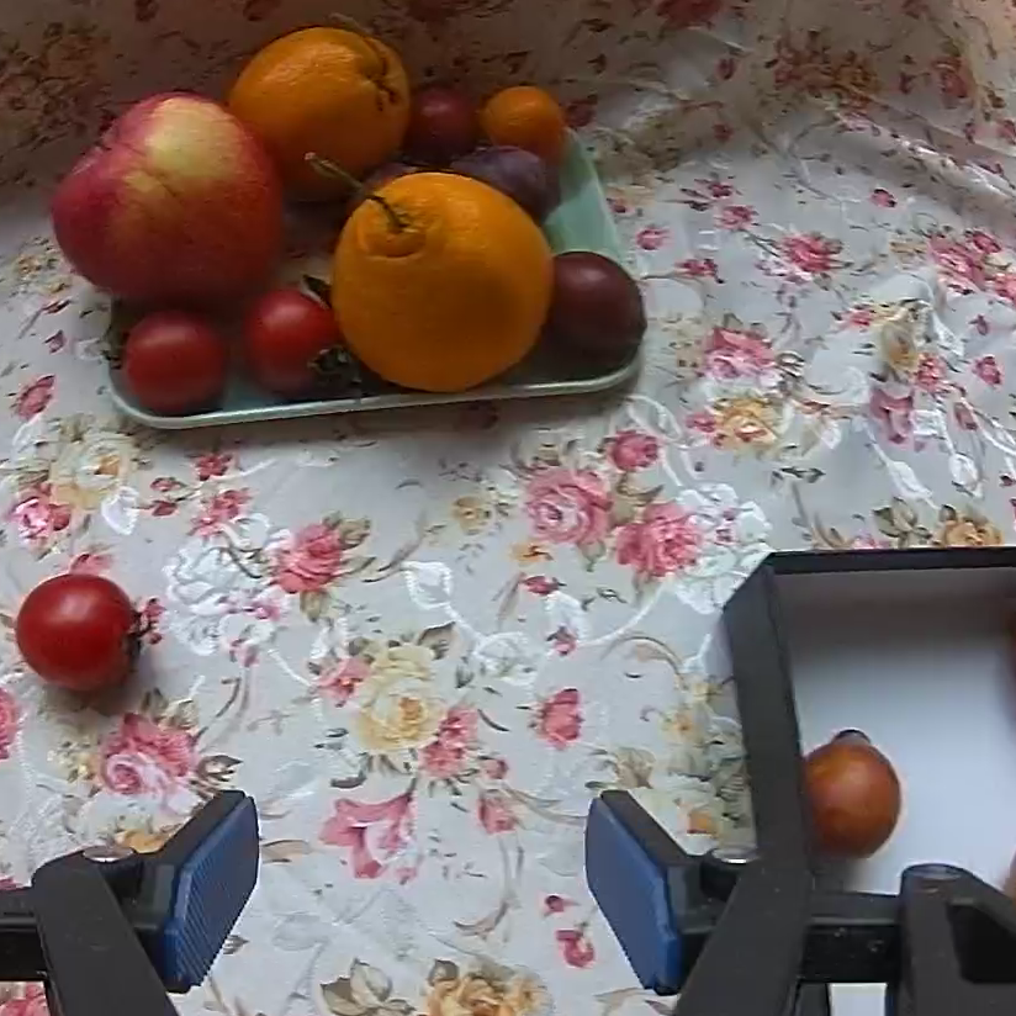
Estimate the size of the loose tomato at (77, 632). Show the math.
Real size: about 3.3 cm
Edges: (57, 688), (99, 575)
Apparent size = sqrt((99 - 57)^2 + (688 - 575)^2) = 121 px
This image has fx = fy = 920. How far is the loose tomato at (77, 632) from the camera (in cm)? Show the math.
Depth = focal length * real size / apparent size = 920 * 3.3 / 121 = 25.1 cm
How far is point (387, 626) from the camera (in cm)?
26.7
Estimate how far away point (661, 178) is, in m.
0.35
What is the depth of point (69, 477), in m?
0.28
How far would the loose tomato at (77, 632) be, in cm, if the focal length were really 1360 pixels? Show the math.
Depth = focal length * real size / apparent size = 1360 * 3.3 / 121 = 37.1 cm
